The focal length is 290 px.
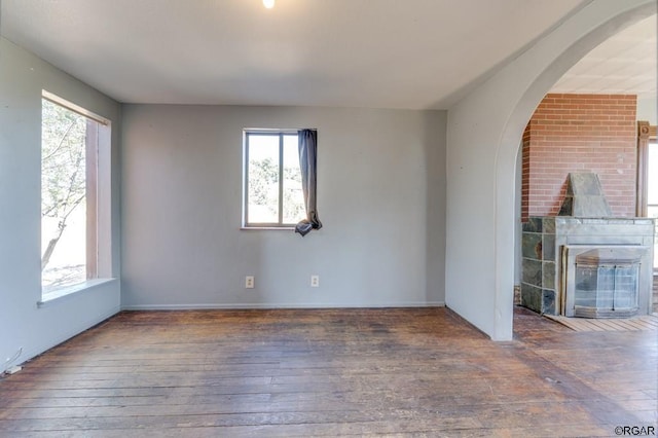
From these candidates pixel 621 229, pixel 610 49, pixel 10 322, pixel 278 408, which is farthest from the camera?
pixel 621 229

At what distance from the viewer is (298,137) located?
11.2 feet

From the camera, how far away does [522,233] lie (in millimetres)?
3619

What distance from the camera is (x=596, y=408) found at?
1725 millimetres

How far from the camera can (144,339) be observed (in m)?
2.61

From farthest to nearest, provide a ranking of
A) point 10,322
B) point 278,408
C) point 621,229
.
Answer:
point 621,229 > point 10,322 > point 278,408

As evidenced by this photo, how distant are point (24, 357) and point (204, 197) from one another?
195cm

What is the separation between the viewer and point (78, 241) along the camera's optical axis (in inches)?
115

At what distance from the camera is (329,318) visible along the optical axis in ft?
10.4

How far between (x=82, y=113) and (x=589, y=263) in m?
5.42

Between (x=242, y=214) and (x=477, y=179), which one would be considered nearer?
(x=477, y=179)

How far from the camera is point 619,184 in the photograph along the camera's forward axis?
350cm

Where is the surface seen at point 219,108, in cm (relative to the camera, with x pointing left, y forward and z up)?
(127, 339, 128)

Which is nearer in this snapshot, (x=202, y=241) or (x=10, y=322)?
(x=10, y=322)

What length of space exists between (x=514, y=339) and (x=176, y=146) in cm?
398

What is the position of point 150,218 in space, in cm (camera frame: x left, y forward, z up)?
(204, 336, 1)

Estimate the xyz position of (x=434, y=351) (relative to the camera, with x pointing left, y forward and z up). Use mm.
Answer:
(-870, 2418, -1090)

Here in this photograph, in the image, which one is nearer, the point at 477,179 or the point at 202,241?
the point at 477,179

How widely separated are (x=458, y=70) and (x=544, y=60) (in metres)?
0.62

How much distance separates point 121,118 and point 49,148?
37.3 inches

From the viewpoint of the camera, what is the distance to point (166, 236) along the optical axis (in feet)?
11.1

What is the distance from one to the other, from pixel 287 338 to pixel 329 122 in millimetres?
2374

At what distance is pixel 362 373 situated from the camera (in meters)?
2.07
